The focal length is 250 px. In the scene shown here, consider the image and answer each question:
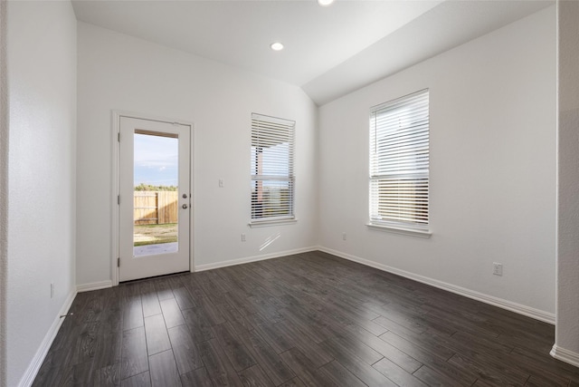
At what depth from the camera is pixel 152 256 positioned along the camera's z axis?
3.27 meters

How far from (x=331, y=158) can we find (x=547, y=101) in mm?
2870

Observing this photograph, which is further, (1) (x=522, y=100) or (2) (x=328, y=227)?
(2) (x=328, y=227)

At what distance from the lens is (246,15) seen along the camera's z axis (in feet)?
9.00

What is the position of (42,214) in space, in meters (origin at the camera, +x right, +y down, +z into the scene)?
(-1.78, 0.15, 1.77)

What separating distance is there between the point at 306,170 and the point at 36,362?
4.06m

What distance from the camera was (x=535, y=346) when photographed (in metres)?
1.87

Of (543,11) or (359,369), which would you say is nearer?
(359,369)

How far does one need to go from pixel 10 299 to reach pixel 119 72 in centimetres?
281

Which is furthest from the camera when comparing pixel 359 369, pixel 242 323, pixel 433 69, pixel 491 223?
pixel 433 69

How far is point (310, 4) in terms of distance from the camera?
258 centimetres

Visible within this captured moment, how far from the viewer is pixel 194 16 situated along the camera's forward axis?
277cm

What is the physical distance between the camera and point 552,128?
7.29 feet

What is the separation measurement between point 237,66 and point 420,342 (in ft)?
13.8

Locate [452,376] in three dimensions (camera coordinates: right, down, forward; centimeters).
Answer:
(103, 116, 155)

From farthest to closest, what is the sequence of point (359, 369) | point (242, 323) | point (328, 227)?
point (328, 227), point (242, 323), point (359, 369)

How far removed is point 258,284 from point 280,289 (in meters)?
0.33

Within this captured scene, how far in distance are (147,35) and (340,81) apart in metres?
2.82

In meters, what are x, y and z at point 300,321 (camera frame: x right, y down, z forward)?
(0.10, 1.16, 2.22)

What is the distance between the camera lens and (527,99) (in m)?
2.37

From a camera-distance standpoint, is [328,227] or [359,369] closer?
[359,369]

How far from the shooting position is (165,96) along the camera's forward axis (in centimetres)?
336

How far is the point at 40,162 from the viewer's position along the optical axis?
1736 mm
